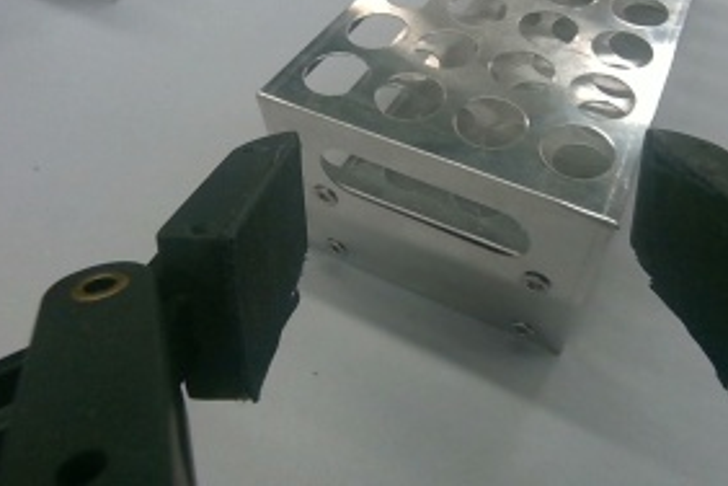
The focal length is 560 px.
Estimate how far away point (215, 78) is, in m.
0.274
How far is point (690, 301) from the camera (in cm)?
8.7
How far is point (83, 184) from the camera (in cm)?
23.1
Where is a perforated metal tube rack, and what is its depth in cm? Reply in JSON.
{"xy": [465, 99], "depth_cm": 15.3}
